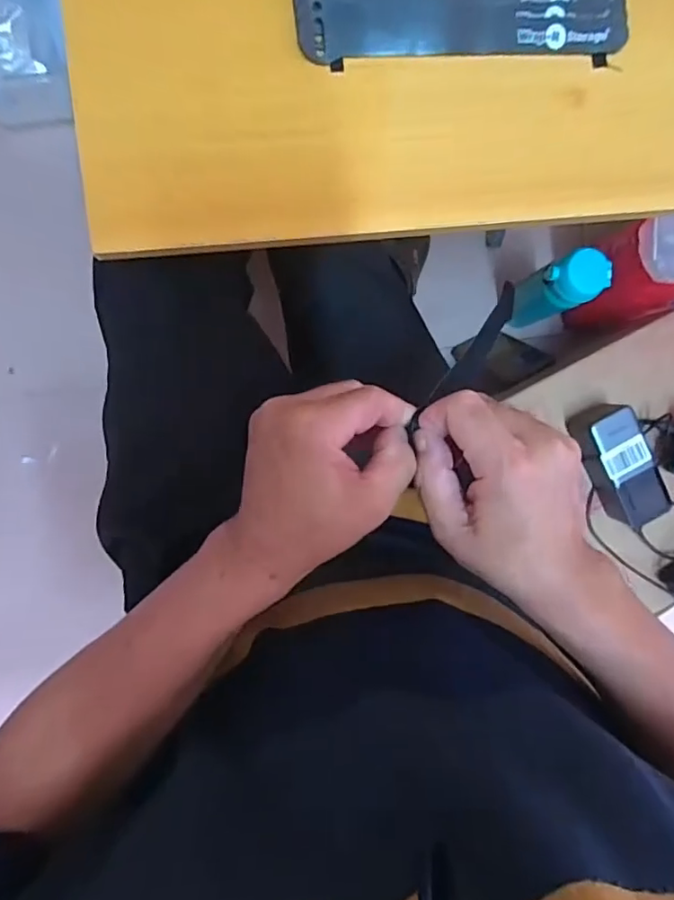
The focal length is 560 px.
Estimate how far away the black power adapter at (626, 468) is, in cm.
61.6
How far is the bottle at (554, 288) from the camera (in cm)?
75.3
